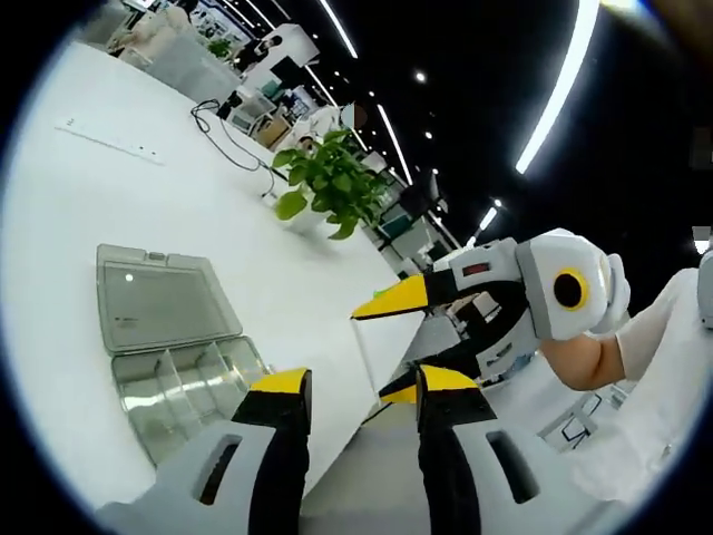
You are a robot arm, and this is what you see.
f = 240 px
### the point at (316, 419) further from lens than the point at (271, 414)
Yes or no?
Yes

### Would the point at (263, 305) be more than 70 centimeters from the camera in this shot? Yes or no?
No

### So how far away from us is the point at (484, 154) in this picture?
319.3 centimeters

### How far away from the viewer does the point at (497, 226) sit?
427.8 centimeters

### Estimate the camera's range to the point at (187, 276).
22.3 centimeters

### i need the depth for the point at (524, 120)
198.5 centimeters

